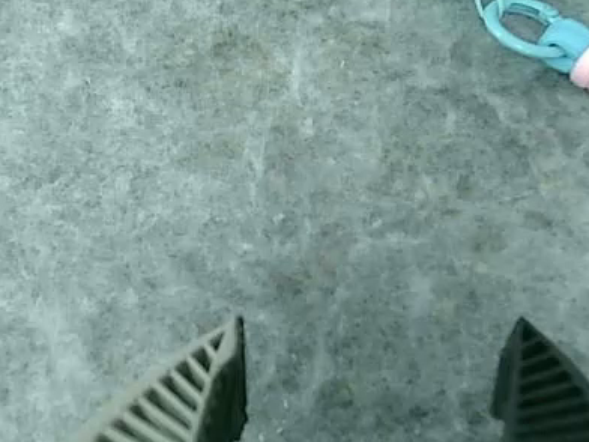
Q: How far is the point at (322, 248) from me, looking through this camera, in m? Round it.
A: 0.19
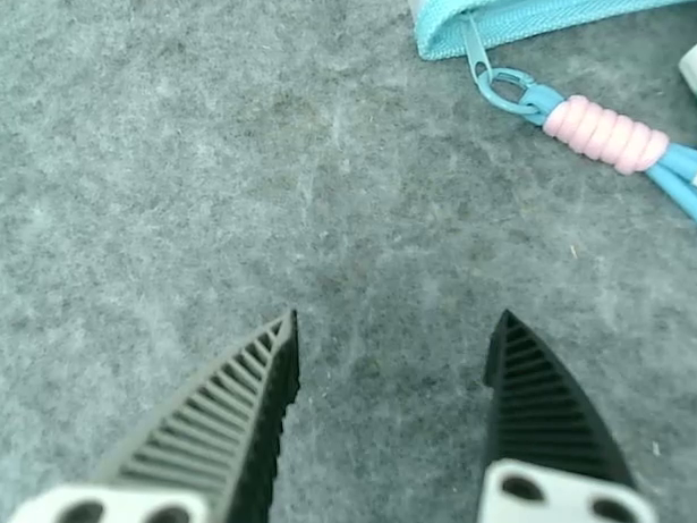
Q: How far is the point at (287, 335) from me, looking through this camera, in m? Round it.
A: 0.13
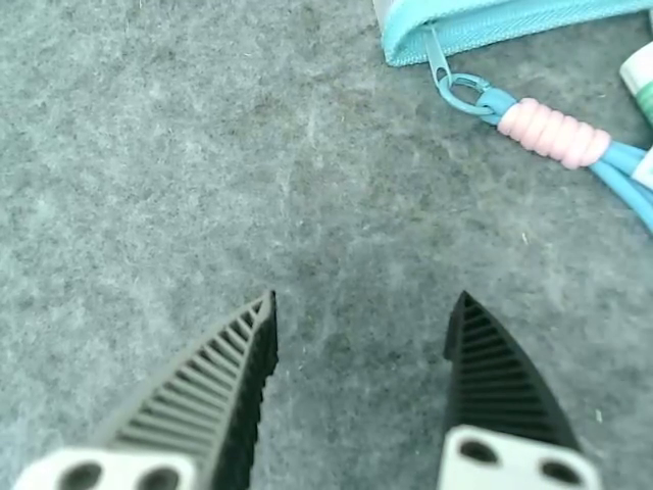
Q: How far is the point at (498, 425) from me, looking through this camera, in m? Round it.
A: 0.09
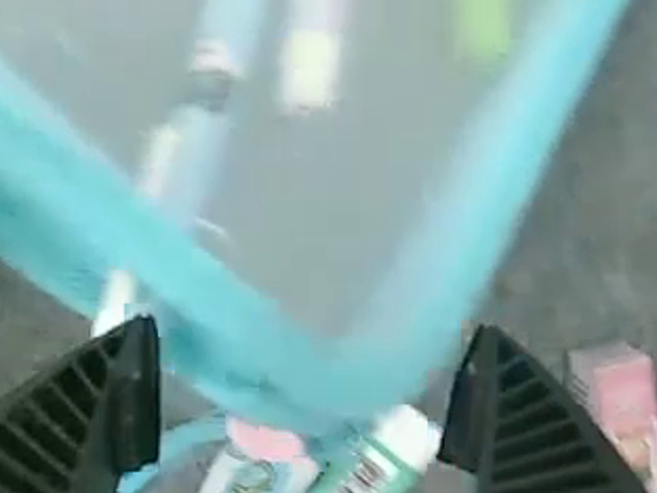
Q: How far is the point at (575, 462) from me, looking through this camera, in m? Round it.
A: 0.11
